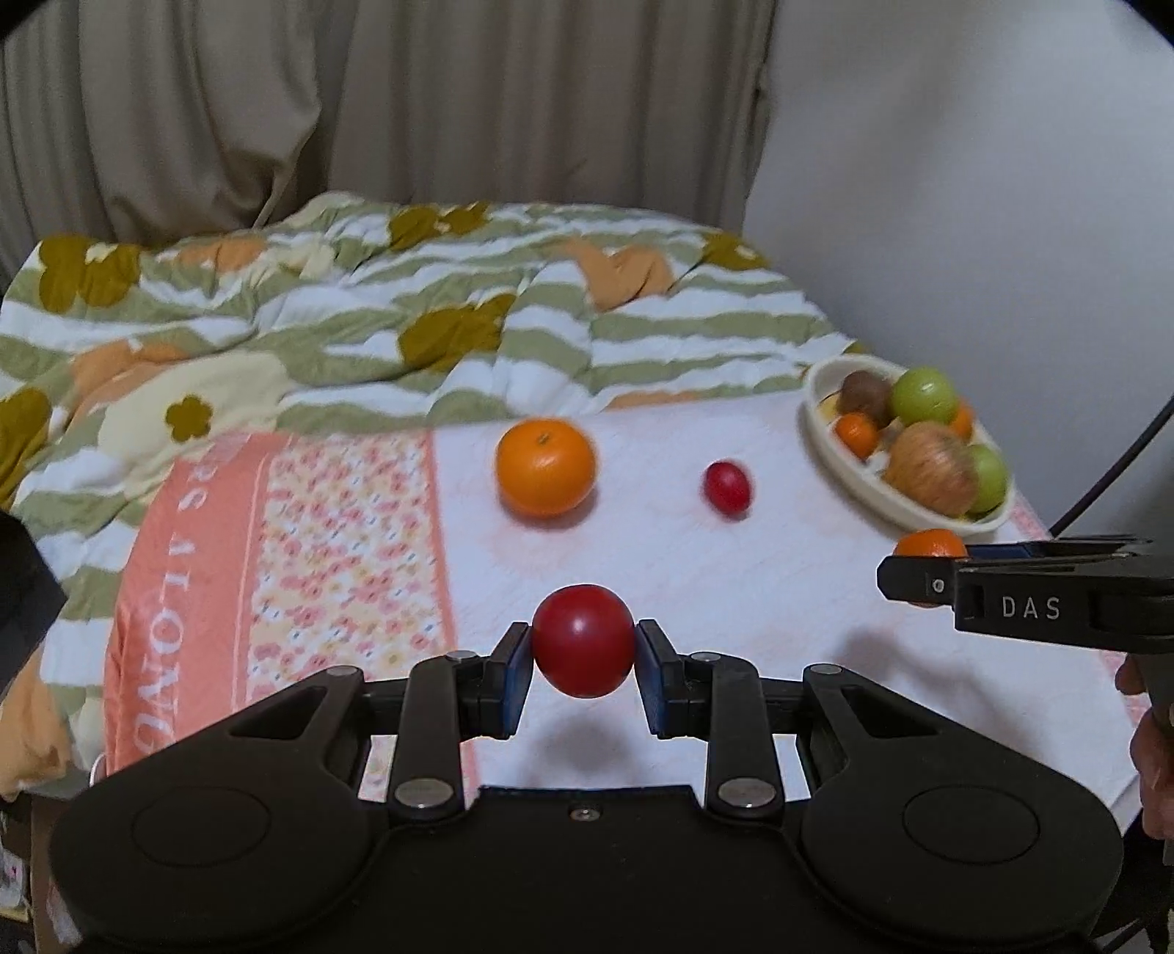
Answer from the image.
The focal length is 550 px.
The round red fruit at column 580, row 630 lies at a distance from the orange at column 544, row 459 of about 0.162 meters.
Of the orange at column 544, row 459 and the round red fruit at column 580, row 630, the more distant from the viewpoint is the orange.
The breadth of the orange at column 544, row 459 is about 0.054 meters.
